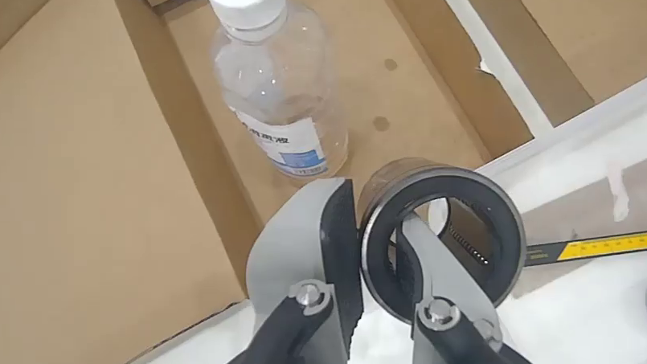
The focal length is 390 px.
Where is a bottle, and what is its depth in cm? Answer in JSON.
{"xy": [270, 46], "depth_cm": 17.5}
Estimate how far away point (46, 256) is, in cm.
27.8
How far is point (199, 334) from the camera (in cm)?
29.8
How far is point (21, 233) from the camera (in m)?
0.288
